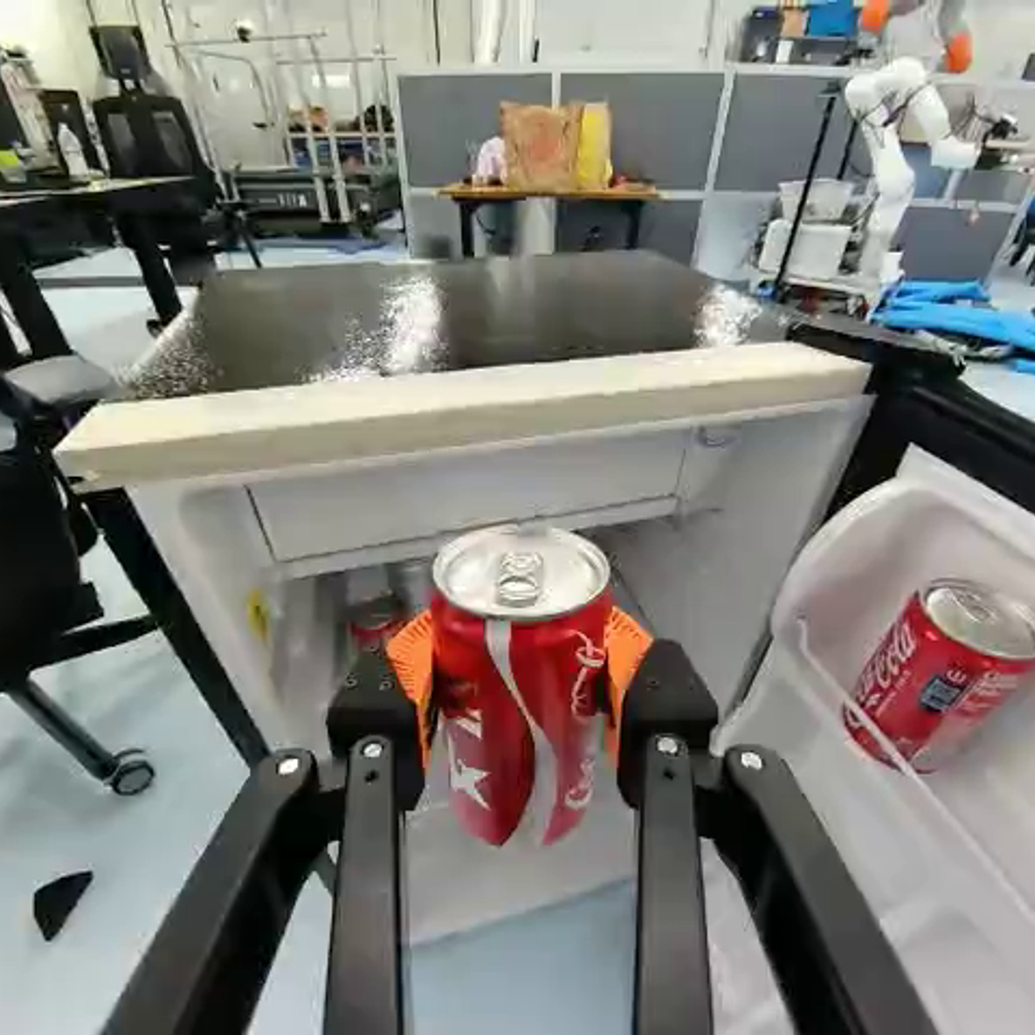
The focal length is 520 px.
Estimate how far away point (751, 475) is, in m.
0.39
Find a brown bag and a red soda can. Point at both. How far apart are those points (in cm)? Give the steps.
Brown bag: pixel (540, 134), depth ~ 211.9 cm
Red soda can: pixel (962, 645), depth ~ 22.5 cm
Offset in the image plane ~ 173.8 cm
Depth offset = 211.9 - 22.5 = 189.4 cm
Distance = sqrt(offset in the image plane**2 + depth offset**2) = sqrt(173.8**2 + 189.4**2) = 257.1 cm
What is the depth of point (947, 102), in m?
2.60
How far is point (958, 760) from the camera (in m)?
0.26
